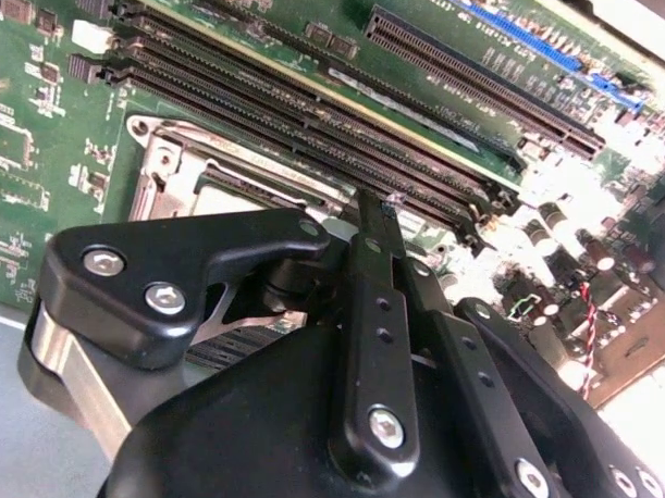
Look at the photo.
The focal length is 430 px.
<question>Less than 390 millimetres from the camera: is that where point 195,213 is?
(A) Yes (B) No</question>
<answer>A</answer>
<question>Of point 13,405 and point 279,398, which is a longer way from the camera?
(A) point 13,405 (B) point 279,398</question>
<answer>A</answer>
<question>Checking: how far is point 76,324 from my camera right now?
(A) 106 millimetres (B) 69 millimetres</question>
<answer>B</answer>
<question>between point 288,125 and point 575,229 which is further from camera
(A) point 575,229 (B) point 288,125</question>
<answer>A</answer>
<question>Estimate depth: point 617,111.
(A) 147 millimetres (B) 245 millimetres (C) 408 millimetres</question>
<answer>A</answer>
<question>How far is point 279,398 located from point 76,324?
(A) 8 millimetres (B) 16 millimetres (C) 34 millimetres</question>
<answer>C</answer>
